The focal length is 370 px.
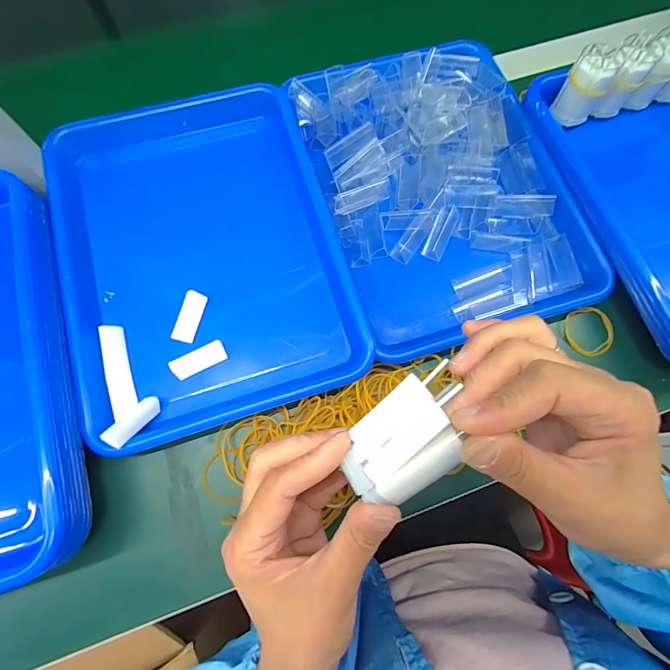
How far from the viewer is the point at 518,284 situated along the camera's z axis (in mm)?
359

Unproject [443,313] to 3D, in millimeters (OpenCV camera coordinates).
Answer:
(103, -20, 352)

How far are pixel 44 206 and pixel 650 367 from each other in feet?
1.92

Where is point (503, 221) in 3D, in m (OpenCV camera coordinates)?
(0.177, -0.119, 0.393)

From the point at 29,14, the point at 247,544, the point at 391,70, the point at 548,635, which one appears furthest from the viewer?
the point at 29,14

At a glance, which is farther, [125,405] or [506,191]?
[506,191]

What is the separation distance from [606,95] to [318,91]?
295 millimetres

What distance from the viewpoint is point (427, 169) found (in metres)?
0.38

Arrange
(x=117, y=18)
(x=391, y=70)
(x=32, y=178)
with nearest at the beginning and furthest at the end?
(x=32, y=178) < (x=391, y=70) < (x=117, y=18)

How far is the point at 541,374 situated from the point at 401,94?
1.225 feet

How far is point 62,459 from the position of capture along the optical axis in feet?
0.89

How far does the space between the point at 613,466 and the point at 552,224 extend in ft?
0.94

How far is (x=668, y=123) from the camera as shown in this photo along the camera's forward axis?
0.44m

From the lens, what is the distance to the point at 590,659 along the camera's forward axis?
237 millimetres

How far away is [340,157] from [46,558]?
41.4 centimetres

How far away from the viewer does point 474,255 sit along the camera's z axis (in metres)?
0.37

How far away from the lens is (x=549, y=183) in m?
0.38

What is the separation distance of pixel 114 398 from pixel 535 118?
0.49m

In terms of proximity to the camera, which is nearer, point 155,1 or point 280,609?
point 280,609

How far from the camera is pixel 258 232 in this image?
0.40 m

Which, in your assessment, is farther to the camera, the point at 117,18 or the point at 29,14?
the point at 117,18

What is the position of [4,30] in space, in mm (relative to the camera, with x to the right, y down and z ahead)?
(-772, -713, 872)

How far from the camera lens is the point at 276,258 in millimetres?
378
